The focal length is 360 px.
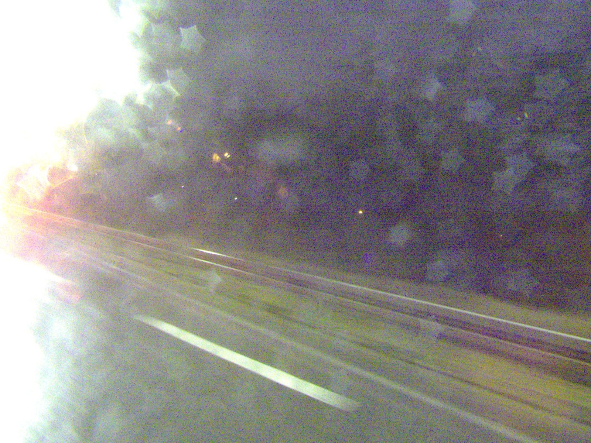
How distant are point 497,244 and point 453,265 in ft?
7.07

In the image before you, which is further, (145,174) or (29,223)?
(145,174)

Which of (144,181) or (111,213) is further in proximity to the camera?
(111,213)

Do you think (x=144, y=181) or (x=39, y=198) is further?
(x=144, y=181)

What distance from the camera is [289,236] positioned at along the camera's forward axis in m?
20.8

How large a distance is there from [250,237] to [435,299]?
1333 cm

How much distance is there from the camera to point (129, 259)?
10.1 metres

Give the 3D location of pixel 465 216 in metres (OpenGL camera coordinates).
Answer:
(6.27, 0.17, -13.24)

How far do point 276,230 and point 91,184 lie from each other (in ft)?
65.3

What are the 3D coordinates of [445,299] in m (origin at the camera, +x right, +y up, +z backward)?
(4.20, -2.11, -10.00)

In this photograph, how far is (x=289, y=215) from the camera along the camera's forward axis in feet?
70.3

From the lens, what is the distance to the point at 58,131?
733 inches

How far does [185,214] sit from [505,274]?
18602mm

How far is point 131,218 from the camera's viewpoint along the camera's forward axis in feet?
78.5

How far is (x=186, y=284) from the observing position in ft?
25.3

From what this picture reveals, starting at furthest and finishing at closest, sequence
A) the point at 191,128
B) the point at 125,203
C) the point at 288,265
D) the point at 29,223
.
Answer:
the point at 125,203 > the point at 29,223 > the point at 288,265 > the point at 191,128

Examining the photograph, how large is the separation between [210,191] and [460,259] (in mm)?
19042

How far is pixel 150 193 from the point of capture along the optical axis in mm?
25592

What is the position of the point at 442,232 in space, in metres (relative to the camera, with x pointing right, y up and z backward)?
(6.18, -0.44, -15.09)

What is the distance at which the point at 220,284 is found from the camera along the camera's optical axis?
8176 millimetres

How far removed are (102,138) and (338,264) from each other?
1220 inches

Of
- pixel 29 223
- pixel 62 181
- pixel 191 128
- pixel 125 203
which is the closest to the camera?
pixel 191 128

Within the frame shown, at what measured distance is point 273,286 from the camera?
19.1ft
